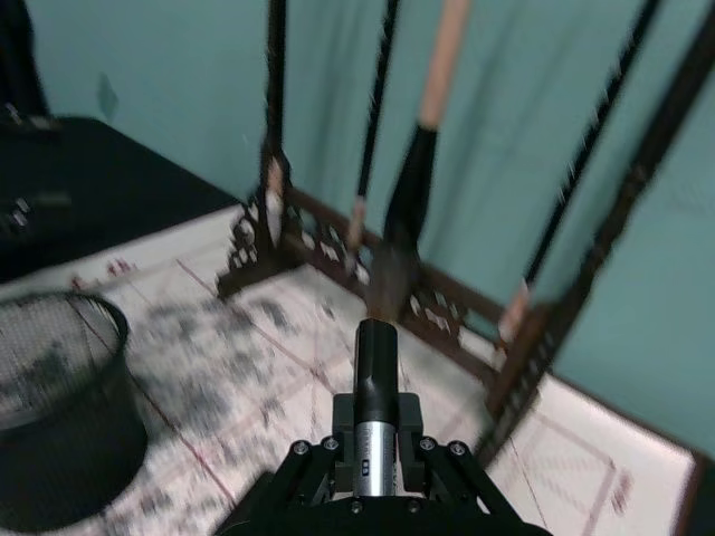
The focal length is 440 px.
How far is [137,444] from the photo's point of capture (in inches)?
10.04

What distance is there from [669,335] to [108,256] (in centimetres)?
48.2

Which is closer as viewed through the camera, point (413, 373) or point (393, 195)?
point (393, 195)

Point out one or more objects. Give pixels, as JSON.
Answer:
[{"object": "water-based marker", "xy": [375, 385]}, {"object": "black wire-mesh pen holder", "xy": [60, 413]}]

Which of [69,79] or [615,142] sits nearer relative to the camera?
[615,142]

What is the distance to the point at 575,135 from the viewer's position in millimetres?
306

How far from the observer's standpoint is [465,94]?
344 millimetres

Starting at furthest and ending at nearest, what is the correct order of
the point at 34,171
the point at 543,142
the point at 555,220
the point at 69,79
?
the point at 69,79, the point at 34,171, the point at 543,142, the point at 555,220

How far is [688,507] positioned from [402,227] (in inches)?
10.23

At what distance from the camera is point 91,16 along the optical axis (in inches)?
24.57

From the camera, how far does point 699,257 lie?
28.5 cm

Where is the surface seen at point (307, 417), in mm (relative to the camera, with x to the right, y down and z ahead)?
(-32, 103, 304)

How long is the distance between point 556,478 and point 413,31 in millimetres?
345

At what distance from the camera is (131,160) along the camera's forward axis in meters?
0.606

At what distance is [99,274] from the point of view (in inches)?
15.84

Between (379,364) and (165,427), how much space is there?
19.0cm

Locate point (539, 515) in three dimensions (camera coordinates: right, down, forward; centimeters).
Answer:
(11.3, 15.2, 26.7)

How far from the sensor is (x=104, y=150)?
0.623m
